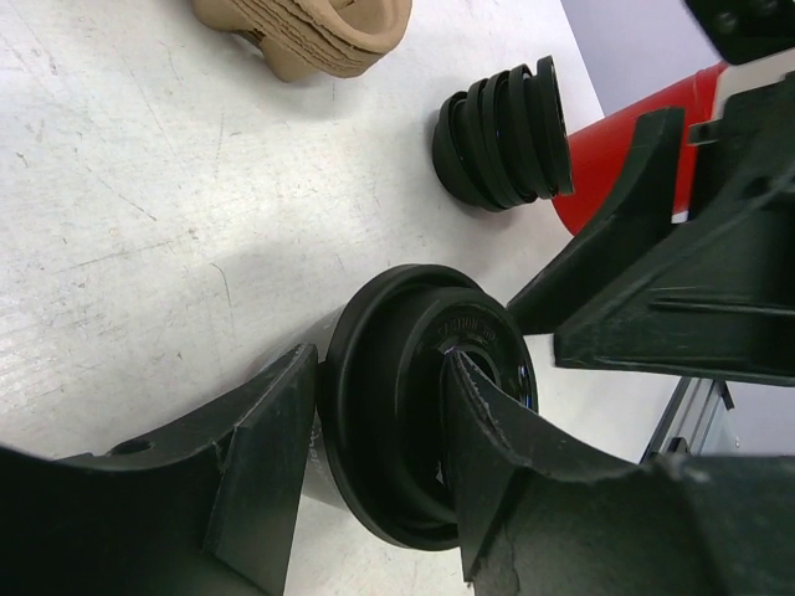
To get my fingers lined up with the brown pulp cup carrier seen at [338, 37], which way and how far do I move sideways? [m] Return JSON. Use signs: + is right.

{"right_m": -0.022}

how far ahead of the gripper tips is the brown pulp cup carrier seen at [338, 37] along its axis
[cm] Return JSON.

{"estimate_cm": 14.2}

